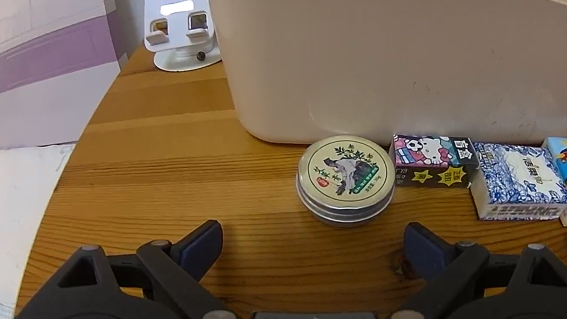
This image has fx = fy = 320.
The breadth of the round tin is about 52 millimetres.
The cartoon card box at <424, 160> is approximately 30 millimetres in width.
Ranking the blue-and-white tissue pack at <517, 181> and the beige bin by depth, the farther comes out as the blue-and-white tissue pack.
